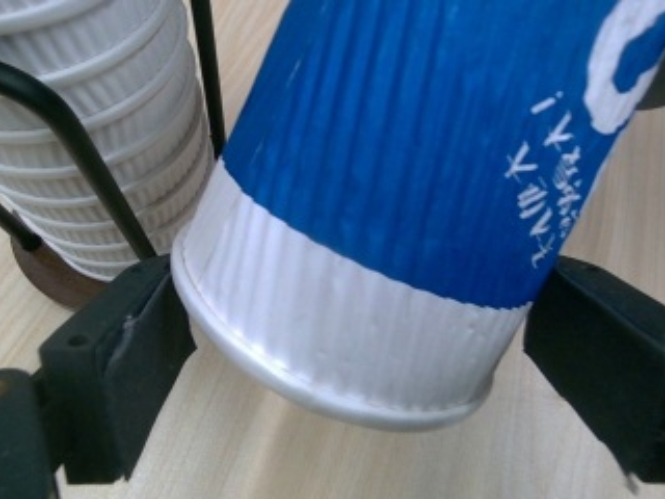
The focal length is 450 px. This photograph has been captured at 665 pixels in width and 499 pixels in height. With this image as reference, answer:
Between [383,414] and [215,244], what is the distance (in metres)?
0.04

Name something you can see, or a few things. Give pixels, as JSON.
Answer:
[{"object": "black wire holder", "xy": [86, 156]}]

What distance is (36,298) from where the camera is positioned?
192mm

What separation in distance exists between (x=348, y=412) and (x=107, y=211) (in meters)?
0.10

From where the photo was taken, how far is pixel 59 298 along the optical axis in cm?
18.3

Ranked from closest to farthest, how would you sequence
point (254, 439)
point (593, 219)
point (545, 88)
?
point (545, 88) < point (254, 439) < point (593, 219)

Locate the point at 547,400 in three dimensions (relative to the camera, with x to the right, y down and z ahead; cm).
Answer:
(9.3, 6.5, 19.8)

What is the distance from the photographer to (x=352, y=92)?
6.3 cm

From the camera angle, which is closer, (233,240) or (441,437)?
(233,240)

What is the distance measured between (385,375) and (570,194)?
0.136 feet

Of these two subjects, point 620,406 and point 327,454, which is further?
point 327,454

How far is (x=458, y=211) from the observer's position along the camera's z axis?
0.07 metres

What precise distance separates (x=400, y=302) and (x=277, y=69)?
0.04 meters

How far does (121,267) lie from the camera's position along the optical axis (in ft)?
0.57

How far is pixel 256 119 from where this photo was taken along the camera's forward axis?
0.235 feet

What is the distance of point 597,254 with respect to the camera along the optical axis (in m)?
0.24

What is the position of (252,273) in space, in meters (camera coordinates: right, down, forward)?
(-0.013, 0.004, 0.075)

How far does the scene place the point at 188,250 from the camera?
76 millimetres
